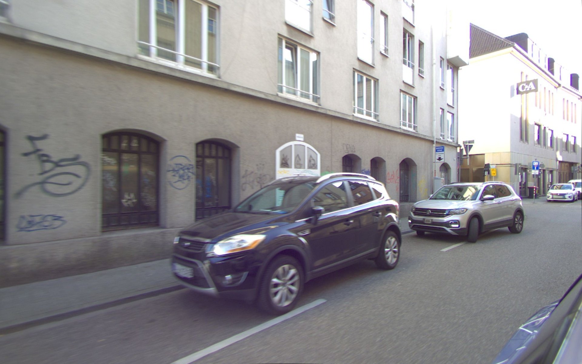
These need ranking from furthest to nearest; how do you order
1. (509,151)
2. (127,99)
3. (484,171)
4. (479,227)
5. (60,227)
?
1. (484,171)
2. (509,151)
3. (479,227)
4. (127,99)
5. (60,227)

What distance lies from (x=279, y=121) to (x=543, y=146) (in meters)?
34.1

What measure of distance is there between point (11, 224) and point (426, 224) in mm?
8874

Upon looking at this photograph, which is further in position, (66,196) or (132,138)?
(132,138)

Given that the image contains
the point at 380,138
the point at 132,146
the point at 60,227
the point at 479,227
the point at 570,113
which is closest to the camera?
the point at 60,227

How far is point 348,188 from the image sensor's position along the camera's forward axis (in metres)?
4.80

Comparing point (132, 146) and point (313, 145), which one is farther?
point (313, 145)

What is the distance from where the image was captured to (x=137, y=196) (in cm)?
576

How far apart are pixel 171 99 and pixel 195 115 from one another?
562 mm

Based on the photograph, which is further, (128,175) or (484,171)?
(484,171)

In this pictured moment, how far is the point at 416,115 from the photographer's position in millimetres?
13660

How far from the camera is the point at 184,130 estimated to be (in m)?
6.09

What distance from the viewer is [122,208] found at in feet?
18.5

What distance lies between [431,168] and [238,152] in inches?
437

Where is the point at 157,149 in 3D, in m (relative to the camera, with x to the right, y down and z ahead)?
(-2.62, -0.57, 6.10)

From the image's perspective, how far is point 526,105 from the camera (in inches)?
1063

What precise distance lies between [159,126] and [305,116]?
13.6 ft

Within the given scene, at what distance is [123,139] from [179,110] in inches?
45.4

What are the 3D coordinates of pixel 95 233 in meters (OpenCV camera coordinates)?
(-3.19, 0.88, 5.02)

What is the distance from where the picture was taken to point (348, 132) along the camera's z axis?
9955 mm

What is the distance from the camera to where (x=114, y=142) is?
5522mm

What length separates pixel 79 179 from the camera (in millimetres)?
4869

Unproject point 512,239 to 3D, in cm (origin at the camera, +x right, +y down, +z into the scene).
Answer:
(594, 155, 793)
